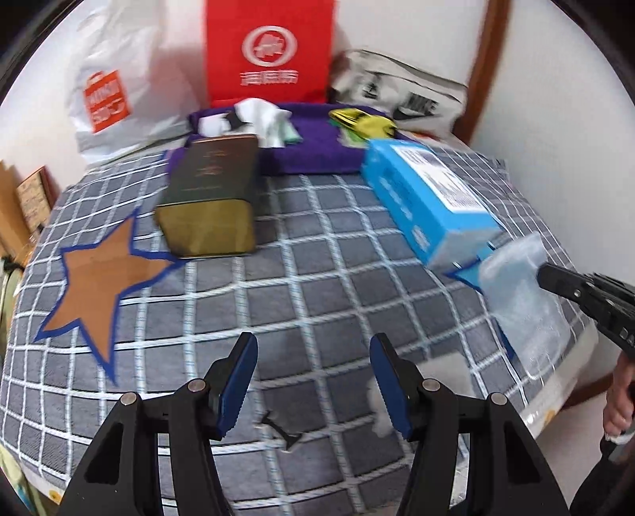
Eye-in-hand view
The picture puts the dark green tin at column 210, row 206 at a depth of 15.8 centimetres.
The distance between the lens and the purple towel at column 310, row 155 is 26.3 centimetres.
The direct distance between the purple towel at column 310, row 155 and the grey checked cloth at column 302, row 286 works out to 16.6 centimetres.
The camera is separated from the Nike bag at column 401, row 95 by 37.8 centimetres.
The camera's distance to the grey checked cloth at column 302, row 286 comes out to 19.3 centimetres.
